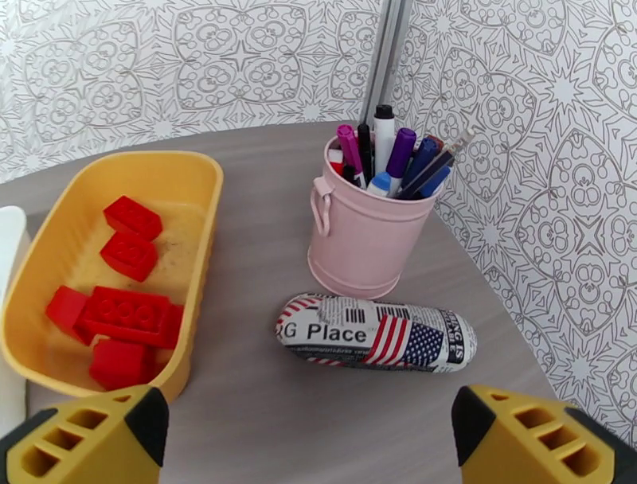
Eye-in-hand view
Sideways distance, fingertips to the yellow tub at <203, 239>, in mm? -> Left: 82 millimetres.
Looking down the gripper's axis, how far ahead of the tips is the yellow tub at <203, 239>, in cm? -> 14.8 centimetres.
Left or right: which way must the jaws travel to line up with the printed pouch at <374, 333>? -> Right.
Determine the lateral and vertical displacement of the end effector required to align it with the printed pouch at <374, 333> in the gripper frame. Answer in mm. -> Right: 38 millimetres; down: 74 millimetres.
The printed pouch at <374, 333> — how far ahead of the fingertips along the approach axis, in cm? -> 11.6 centimetres.
